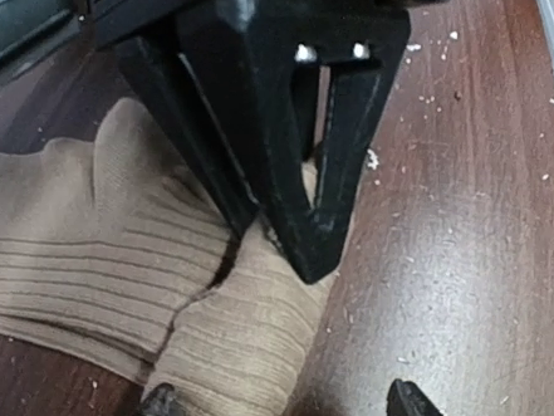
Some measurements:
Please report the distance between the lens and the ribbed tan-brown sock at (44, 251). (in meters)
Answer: 0.135
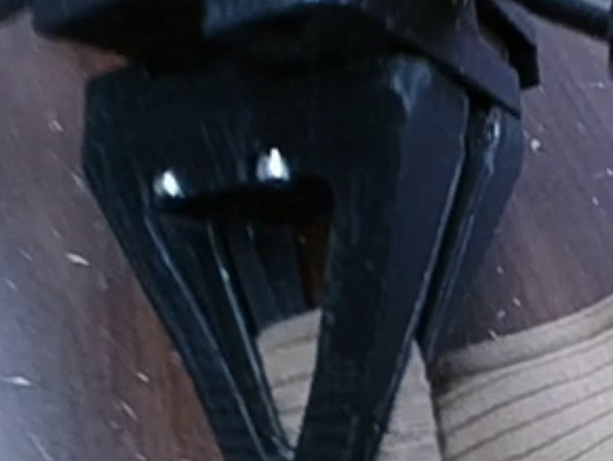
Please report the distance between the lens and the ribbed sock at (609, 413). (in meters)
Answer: 0.162
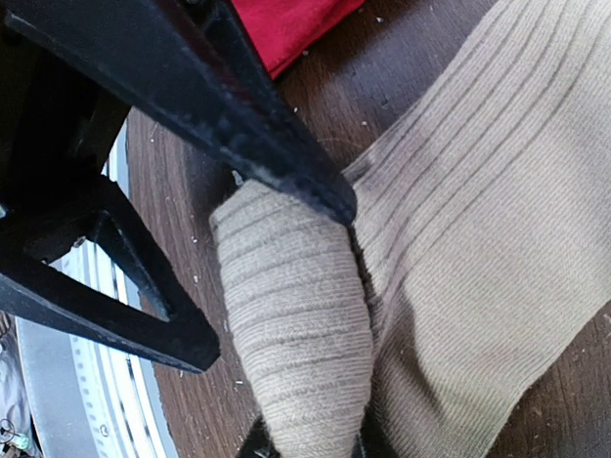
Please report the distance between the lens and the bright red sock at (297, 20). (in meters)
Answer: 0.105
